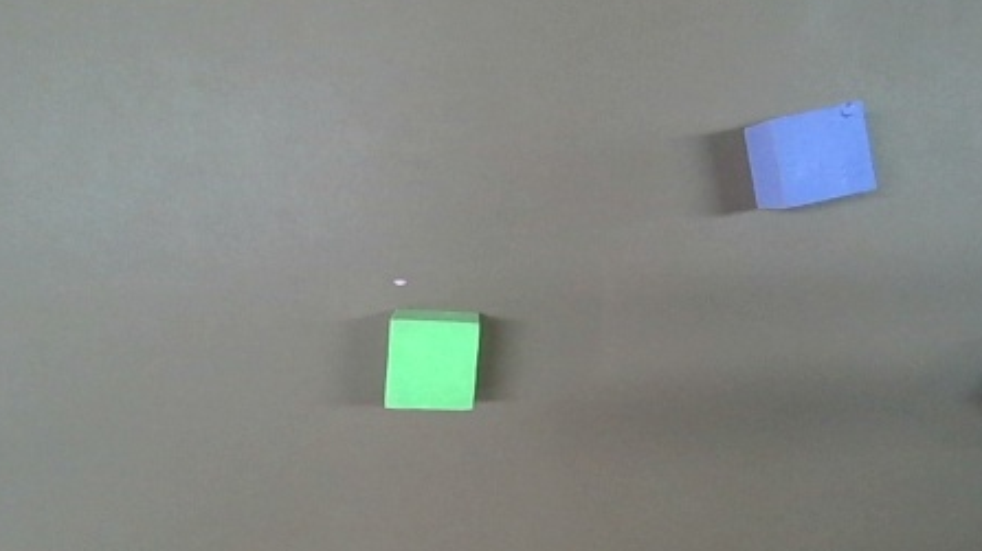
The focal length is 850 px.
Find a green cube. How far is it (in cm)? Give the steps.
Location: (433, 345)
Endpoints: (429, 410), (436, 311)
Span in the image = sqrt((436 - 429)^2 + (410 - 311)^2) = 99 px
True span ≈ 6.7 cm
Distance from the camera = focal length * true span / span in the image = 850 * 6.7 / 99 = 57.5 cm
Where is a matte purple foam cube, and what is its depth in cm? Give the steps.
Location: (809, 159)
Endpoints: (801, 112), (820, 200)
Span in the image = sqrt((820 - 801)^2 + (200 - 112)^2) = 90 px
True span ≈ 5.9 cm
Distance from the camera = focal length * true span / span in the image = 850 * 5.9 / 90 = 55.7 cm
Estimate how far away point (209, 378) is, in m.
0.628
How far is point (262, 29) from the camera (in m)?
0.606
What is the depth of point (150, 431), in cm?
63.1
